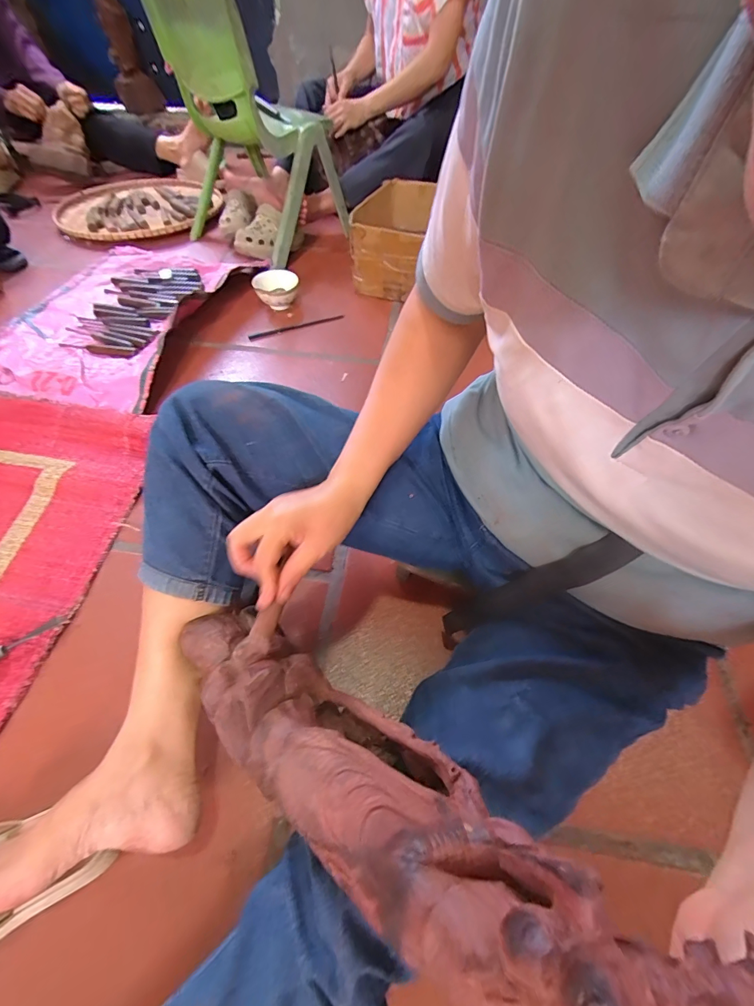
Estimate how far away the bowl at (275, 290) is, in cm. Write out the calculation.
Opposite edges: (251, 284), (299, 284)
True span: about 11.9 cm
Span in pixels = 299 - 251 = 48 px
Focal length: about 390 px
Depth = focal length * true span / span in pixels = 390 * 11.9 / 48 = 96.7 cm
